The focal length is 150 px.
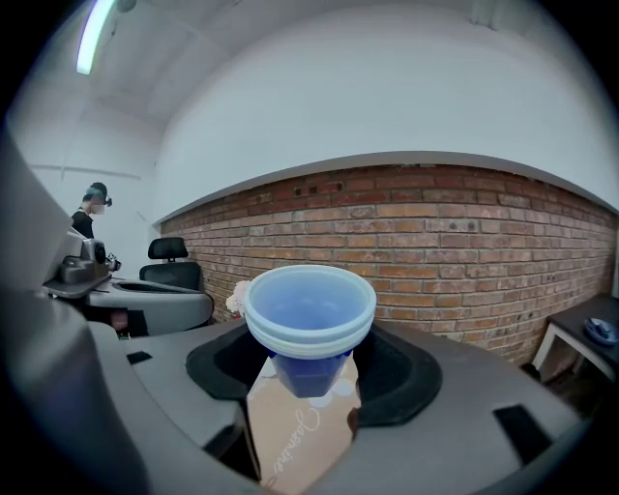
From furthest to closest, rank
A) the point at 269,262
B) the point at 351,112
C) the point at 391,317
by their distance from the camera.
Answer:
the point at 269,262
the point at 391,317
the point at 351,112

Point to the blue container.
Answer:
(310, 312)

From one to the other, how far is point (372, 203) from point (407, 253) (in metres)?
0.238

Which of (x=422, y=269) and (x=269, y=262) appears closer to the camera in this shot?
(x=422, y=269)

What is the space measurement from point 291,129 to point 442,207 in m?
0.673

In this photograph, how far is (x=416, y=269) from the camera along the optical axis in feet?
1.602

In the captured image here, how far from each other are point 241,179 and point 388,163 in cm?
63.4

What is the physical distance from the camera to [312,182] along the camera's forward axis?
63.5 centimetres

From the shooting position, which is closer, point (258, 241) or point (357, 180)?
point (357, 180)

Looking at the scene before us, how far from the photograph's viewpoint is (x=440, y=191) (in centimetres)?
43.4

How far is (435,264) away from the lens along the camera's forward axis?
1.502ft

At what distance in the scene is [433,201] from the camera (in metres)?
0.448

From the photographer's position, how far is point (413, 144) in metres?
0.348

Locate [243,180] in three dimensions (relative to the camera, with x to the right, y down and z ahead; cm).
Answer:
(-31.7, -31.0, 61.3)

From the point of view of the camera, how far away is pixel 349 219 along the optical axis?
0.583m

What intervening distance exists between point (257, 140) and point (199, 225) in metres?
0.876

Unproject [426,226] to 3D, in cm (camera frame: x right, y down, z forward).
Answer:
(43.4, -7.6, 46.8)

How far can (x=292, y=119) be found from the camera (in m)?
0.501
